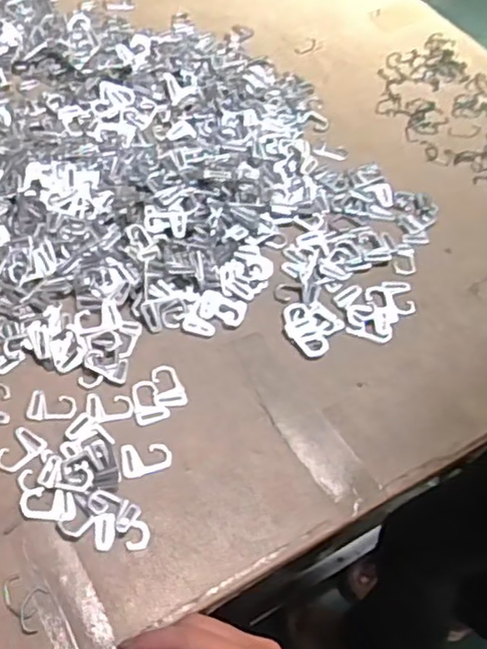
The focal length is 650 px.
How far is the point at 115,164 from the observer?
71.0cm

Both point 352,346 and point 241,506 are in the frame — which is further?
point 352,346

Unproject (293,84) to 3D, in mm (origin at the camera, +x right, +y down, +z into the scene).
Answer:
(49, -290, 878)

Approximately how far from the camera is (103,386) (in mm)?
566

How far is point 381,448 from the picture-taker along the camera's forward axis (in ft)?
1.932

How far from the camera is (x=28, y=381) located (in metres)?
0.555

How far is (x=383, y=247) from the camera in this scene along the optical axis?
732mm

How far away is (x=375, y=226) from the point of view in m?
0.753

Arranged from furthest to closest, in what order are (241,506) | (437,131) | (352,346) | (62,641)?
(437,131)
(352,346)
(241,506)
(62,641)

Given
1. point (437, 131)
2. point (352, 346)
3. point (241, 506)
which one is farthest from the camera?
point (437, 131)

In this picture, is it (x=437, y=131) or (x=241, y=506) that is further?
(x=437, y=131)

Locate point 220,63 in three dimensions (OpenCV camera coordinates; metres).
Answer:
(-0.040, -0.318, 0.868)

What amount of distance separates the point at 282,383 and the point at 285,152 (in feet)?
0.936

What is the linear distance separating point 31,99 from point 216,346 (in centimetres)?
40.2

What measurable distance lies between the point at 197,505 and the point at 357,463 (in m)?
0.146

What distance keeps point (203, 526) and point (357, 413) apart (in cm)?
18.0

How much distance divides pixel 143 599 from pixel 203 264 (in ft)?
1.090

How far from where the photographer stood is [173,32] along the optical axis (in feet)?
2.950

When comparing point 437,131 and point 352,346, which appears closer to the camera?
point 352,346

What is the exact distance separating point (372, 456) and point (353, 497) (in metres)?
0.045

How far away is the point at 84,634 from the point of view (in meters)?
0.439

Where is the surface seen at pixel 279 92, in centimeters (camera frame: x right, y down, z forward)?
(3.2, -27.5, 85.8)

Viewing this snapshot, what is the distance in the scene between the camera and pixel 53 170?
0.676m
